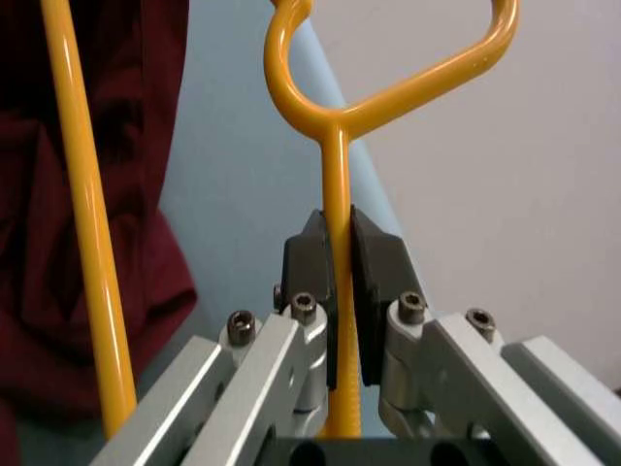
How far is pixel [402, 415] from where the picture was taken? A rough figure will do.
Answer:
9 cm.
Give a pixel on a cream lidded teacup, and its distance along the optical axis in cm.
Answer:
I can't see the cream lidded teacup here.
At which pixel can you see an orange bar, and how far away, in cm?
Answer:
[337, 234], 12 cm
